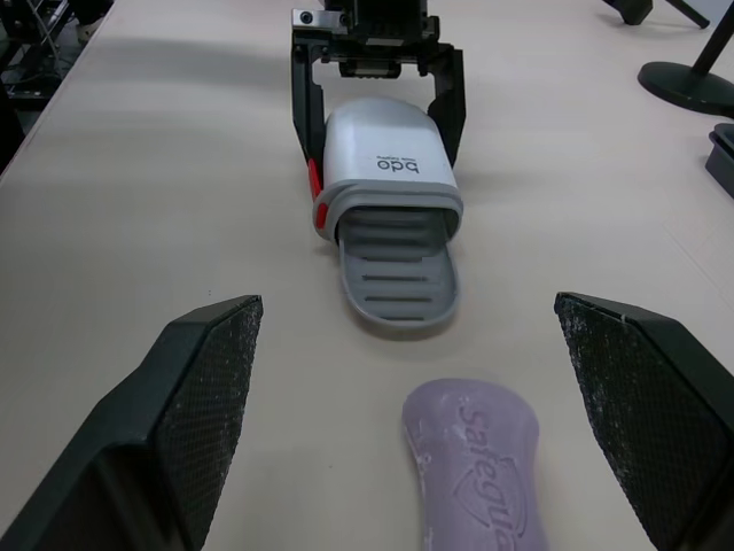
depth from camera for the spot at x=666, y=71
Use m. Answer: 0.499 metres
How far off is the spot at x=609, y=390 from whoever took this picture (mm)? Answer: 82 millimetres
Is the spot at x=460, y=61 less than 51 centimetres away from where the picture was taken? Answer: Yes
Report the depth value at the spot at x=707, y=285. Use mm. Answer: 282 millimetres
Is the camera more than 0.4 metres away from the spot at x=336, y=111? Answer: No
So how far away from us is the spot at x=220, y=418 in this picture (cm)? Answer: 7.6 centimetres
